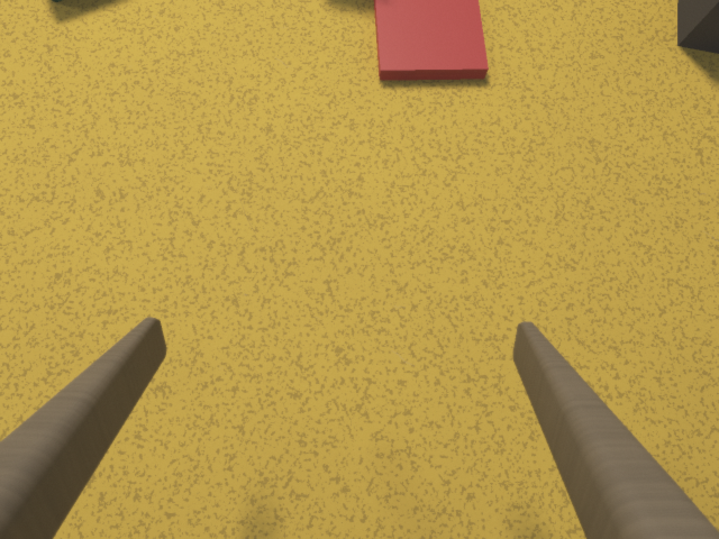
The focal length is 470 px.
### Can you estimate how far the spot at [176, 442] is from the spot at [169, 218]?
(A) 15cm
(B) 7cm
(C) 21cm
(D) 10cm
D

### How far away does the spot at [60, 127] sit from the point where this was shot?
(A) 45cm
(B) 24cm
B

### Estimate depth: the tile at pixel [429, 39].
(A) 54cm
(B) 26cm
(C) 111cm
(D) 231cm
B

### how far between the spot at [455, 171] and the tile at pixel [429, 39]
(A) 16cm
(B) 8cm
B

